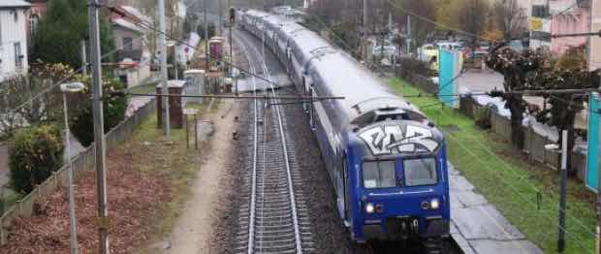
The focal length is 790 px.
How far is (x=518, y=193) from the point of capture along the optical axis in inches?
835

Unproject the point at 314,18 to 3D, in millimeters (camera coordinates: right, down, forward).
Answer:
(1357, -10434, 76000)

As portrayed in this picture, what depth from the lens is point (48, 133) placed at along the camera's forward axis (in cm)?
2220

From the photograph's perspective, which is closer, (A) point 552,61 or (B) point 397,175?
(B) point 397,175

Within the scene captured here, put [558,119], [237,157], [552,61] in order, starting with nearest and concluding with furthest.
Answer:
[558,119], [237,157], [552,61]

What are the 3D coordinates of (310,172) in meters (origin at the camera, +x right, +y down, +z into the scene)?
(0.32, 1.42, 24.84)

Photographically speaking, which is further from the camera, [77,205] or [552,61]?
[552,61]

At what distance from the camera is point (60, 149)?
23.0 meters

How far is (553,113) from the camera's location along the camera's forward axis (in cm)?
2353

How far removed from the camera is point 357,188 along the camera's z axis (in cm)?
1548

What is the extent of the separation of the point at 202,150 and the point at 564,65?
15.2m

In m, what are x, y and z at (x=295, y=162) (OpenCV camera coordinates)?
(-0.18, 1.19, 26.47)

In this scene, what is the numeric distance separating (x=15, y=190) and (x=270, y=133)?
12076 mm

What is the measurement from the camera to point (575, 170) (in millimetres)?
23391

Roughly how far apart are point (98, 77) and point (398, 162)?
6.01 metres

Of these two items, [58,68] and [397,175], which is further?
[58,68]

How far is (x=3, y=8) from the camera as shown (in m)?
36.9

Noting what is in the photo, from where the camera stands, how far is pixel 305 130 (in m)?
32.4

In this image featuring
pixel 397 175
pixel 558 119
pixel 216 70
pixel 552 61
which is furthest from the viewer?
pixel 216 70

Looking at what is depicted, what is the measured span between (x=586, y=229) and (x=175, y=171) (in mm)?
13268

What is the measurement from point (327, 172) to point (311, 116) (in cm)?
462

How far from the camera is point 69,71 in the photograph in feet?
107

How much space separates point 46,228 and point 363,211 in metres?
7.91
